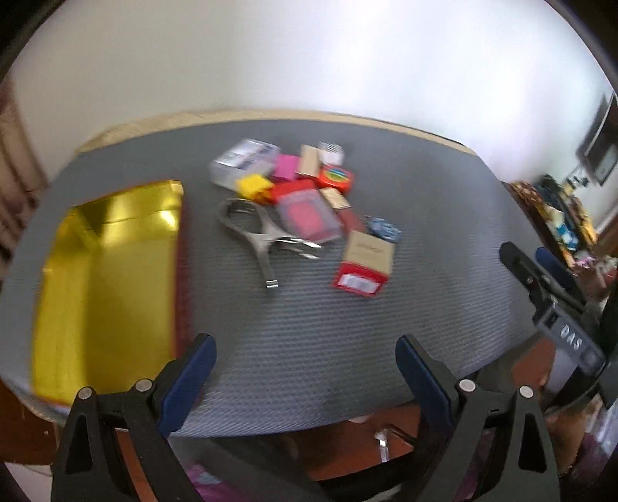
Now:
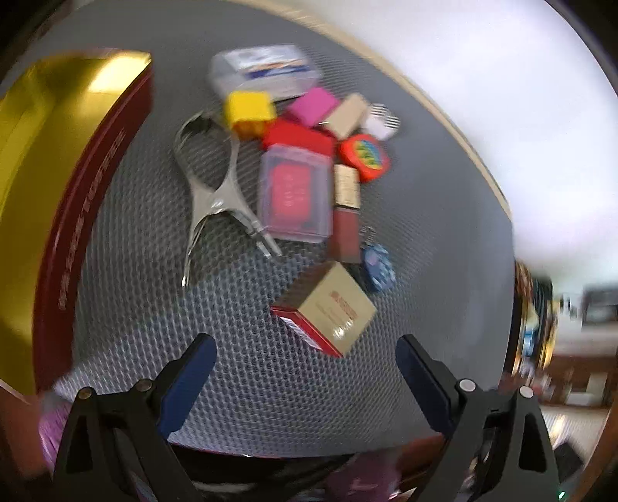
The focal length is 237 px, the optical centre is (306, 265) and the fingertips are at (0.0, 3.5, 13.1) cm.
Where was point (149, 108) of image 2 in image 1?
[190, 210]
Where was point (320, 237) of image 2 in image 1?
[337, 232]
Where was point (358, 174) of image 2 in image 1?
[337, 189]
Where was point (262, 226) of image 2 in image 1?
[301, 242]
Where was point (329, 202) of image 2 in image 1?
[330, 210]
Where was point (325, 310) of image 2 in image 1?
[361, 254]
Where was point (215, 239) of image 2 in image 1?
[278, 264]
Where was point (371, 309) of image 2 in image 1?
[390, 244]
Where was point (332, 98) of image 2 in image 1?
[293, 157]
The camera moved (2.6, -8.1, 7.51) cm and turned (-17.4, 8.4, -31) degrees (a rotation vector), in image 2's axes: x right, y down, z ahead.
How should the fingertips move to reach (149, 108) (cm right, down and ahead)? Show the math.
Same point in image 1: (190, 210)
Lens distortion: too large to triangulate
Depth by eye ≈ 12.9 cm
Right of the camera ≈ -12.7 cm
Down from the camera ≈ -12.8 cm
Offset = (right, down, depth) - fingertips = (-12.7, -12.8, 12.9) - (0.0, 3.5, 13.1) = (-12.7, -16.3, -0.2) cm
Is that point where the fingertips would close? no
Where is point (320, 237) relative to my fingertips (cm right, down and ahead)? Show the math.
Same point in image 1: (337, 232)
Lens distortion: small
Corrected for the turn = (337, 232) rotated by (17.4, -8.4, 31) degrees = (338, 171)
Disparity in y = 171 - 237 = -66 px
Pixels from centre = 171 - 265 = -94 px
Depth = (focal length × move down - pixels from centre × move ahead) / disparity = (237 × (-8.1) - (-94) × 7.51) / (-66) = (-1919.7 - (-705.94)) / (-66) = -1213.76 / (-66) = 18.4 cm
Right of the camera = (x - centre x) × depth / focal length = (320 - 306) × 18.4 / 237 = 1.1 cm
Down from the camera = (y - centre y) × depth / focal length = (237 - 265) × 18.4 / 237 = -2.2 cm
Offset = (right, down, depth) - fingertips = (1.1, -2.2, 18.4) - (0.0, 3.5, 13.1) = (1.1, -5.7, 5.3) cm
Is that point where the fingertips would close? no
